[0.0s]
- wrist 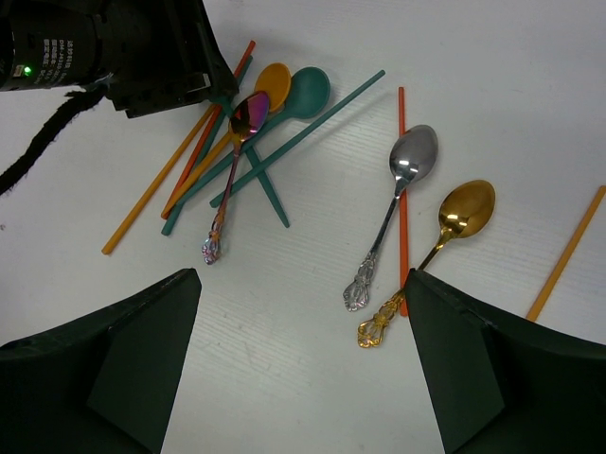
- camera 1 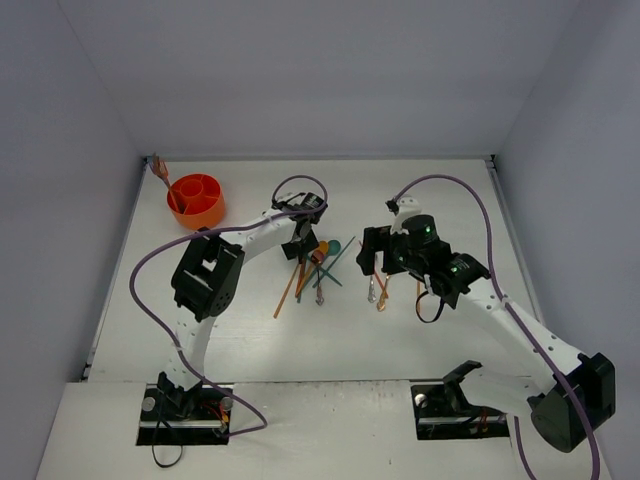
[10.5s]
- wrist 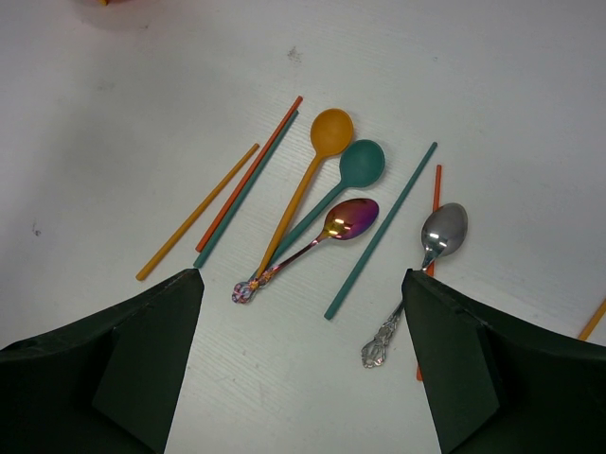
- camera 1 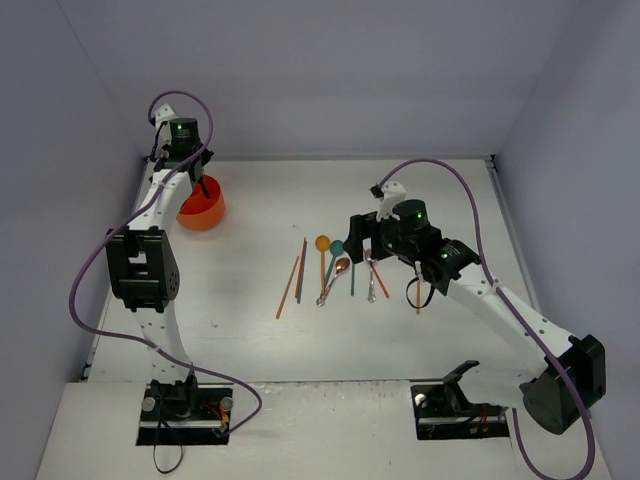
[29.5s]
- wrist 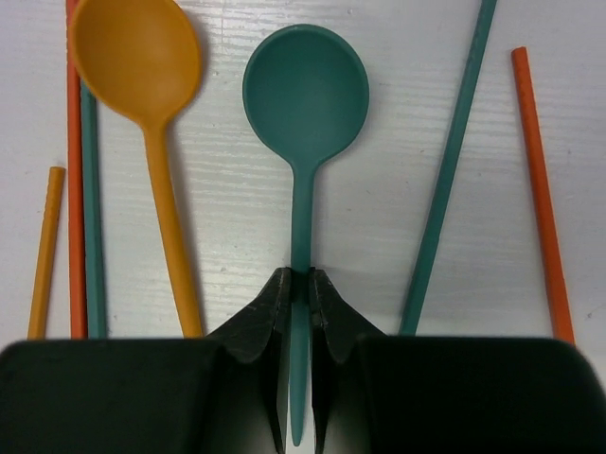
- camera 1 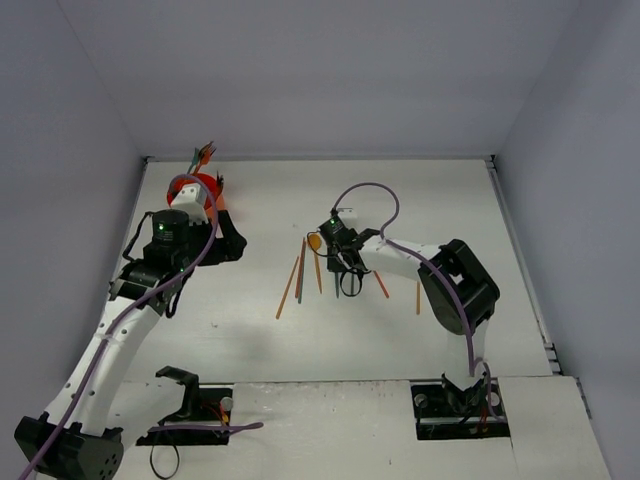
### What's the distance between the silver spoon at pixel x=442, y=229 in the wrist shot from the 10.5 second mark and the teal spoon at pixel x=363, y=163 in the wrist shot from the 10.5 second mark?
9.0 cm.

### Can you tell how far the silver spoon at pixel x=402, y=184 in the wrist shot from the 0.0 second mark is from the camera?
29.4 cm.

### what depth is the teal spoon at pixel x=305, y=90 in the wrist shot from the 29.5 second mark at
12.1 cm.

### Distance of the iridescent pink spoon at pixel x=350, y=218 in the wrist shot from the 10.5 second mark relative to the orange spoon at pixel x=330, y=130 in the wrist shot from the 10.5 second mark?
8.6 cm.

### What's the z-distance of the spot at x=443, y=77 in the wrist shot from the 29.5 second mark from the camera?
12.7 cm.

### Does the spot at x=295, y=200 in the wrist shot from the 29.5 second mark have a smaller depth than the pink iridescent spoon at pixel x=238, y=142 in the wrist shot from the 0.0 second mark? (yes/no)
Yes.

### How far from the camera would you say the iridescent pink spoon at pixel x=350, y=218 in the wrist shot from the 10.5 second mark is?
33.4 cm.

